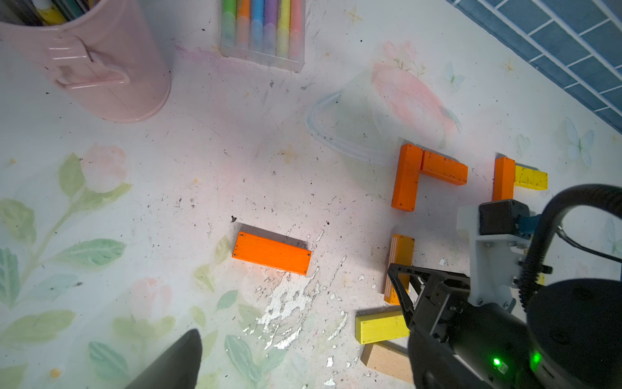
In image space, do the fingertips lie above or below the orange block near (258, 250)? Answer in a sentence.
The fingertips appear below the orange block near (258, 250) in the picture.
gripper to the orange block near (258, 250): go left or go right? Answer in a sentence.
From the hand's current position, the orange block near (258, 250) is to the left.
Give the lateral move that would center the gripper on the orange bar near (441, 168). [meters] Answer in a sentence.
Lining my fingers up with the orange bar near (441, 168) takes a sideways move of 0.210m right.
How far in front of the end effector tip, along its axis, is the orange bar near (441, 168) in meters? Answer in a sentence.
The forward distance from the fingertips along the gripper's pointing direction to the orange bar near (441, 168) is 0.259m.
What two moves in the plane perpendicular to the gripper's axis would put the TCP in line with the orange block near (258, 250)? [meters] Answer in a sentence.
The alignment correction needed for the orange block near (258, 250) in the gripper frame is 0.052m left and 0.064m down.
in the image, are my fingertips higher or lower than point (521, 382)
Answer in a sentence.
In the image, the fingertips appear higher than point (521, 382).
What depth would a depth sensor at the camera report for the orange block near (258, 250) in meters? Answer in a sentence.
The image puts the orange block near (258, 250) at a depth of 0.248m.
